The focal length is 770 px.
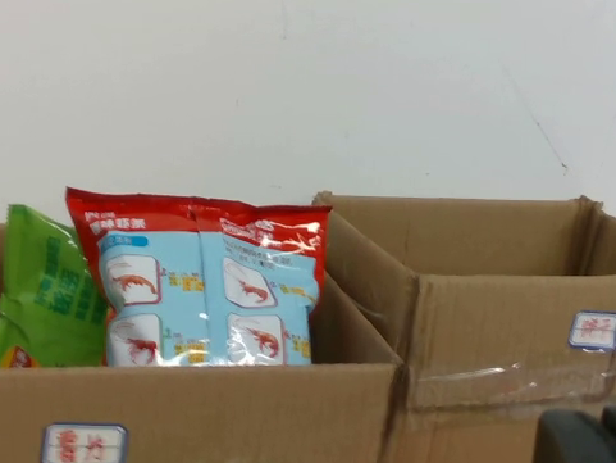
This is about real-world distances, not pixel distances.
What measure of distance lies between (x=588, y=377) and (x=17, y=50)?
17.25 inches

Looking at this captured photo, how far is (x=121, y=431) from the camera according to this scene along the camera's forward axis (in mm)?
371

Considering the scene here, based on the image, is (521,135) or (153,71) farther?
(521,135)

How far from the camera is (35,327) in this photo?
49.7 centimetres

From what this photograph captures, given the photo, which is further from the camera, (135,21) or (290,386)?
(135,21)

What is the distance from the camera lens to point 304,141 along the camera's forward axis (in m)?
0.609

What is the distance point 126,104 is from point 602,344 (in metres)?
0.364

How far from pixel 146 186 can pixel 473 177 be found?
0.277 m

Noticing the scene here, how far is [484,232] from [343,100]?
0.558 feet

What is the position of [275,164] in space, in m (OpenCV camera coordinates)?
(-0.025, -0.052, 0.607)

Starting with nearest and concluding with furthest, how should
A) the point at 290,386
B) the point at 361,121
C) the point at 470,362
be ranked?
1. the point at 290,386
2. the point at 470,362
3. the point at 361,121

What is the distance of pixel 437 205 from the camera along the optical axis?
64.0 centimetres

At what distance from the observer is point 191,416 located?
14.98 inches

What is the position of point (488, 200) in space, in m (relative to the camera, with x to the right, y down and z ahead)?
(0.153, -0.026, 0.664)

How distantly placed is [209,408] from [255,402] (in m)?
0.024

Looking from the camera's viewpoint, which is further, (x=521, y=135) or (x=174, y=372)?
(x=521, y=135)

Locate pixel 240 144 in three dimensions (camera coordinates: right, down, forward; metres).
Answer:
(-0.052, -0.067, 0.593)

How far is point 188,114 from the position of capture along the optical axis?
575 mm

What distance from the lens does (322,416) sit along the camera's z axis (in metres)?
0.405

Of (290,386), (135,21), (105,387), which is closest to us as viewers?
(105,387)

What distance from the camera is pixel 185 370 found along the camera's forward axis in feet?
1.232

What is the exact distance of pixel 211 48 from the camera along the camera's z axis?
56.5 centimetres

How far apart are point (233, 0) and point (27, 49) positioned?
0.478 feet
